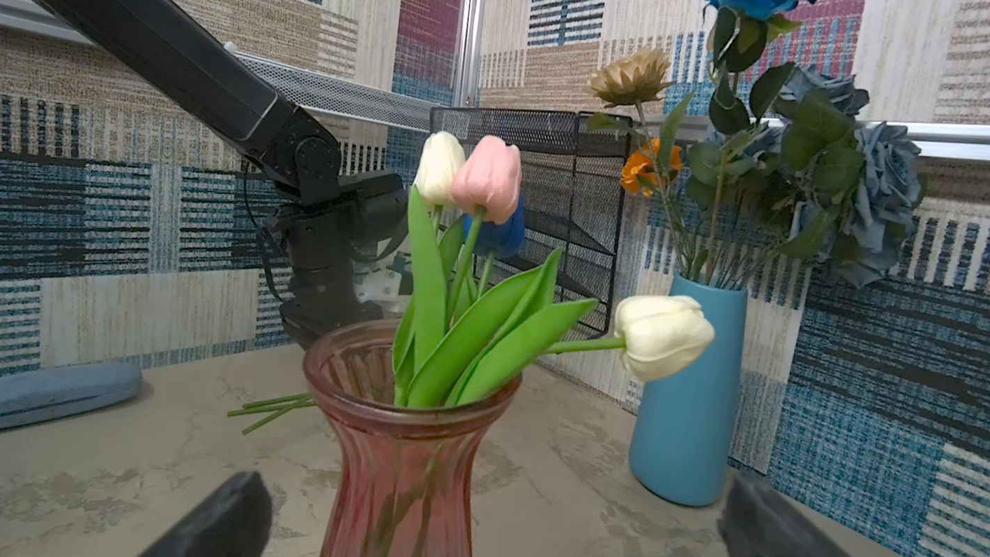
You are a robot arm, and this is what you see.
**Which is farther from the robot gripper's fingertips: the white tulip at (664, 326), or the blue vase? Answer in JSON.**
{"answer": "blue vase"}

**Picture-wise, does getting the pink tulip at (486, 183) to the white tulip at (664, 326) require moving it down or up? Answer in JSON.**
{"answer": "down"}

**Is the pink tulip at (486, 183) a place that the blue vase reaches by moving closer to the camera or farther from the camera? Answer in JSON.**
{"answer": "closer"}

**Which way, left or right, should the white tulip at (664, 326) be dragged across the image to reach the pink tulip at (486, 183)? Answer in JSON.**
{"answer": "left"}

